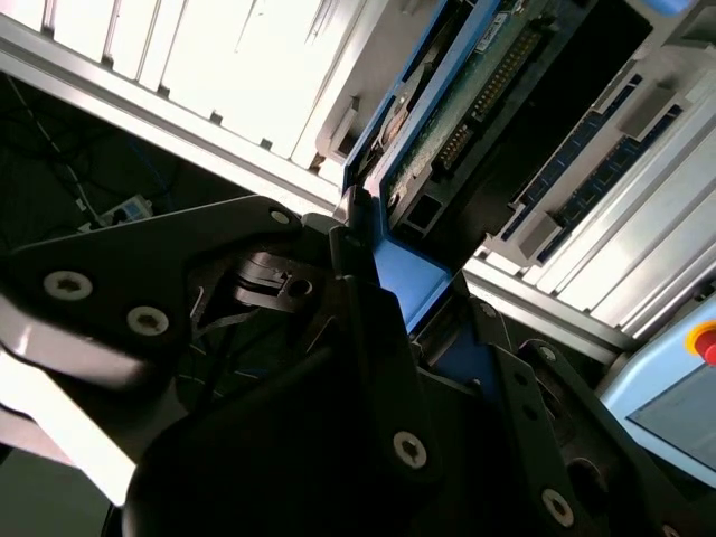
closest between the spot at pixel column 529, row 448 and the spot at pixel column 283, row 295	The spot at pixel column 529, row 448
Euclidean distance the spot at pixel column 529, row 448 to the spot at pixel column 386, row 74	28 cm
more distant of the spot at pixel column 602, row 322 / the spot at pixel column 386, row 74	The spot at pixel column 602, row 322
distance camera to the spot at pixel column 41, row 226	127 cm
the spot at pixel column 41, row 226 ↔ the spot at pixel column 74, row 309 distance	150 cm
